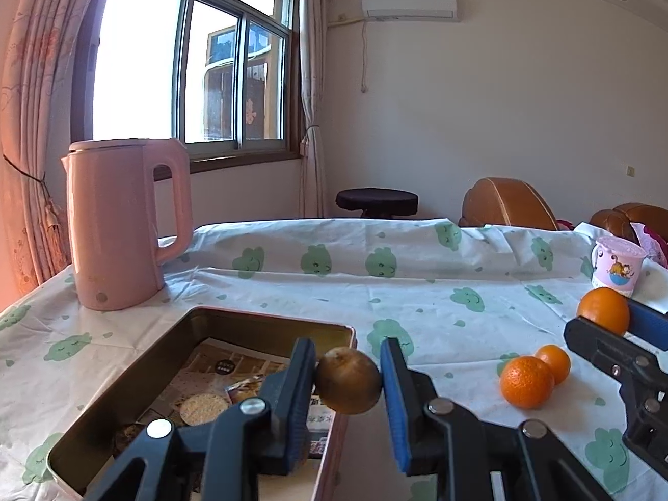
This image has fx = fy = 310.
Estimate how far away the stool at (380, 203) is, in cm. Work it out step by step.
Physical span ≈ 57.9 cm
Endpoints: (335, 202), (417, 204)
Span in the image = √((417 - 335)² + (204 - 202)²) = 82 px
Depth = focal length × physical span / span in the image = 310 × 57.9 / 82 = 218.9 cm
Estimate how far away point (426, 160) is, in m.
2.373
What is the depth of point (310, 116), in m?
2.166
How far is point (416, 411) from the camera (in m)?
0.077
